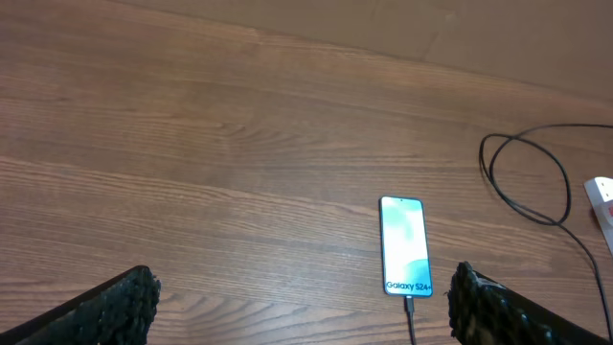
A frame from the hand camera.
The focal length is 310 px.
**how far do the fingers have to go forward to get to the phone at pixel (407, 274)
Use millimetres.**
~288 mm

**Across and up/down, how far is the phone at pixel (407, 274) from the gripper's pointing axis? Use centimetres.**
right: 15.4 cm; down: 27.7 cm

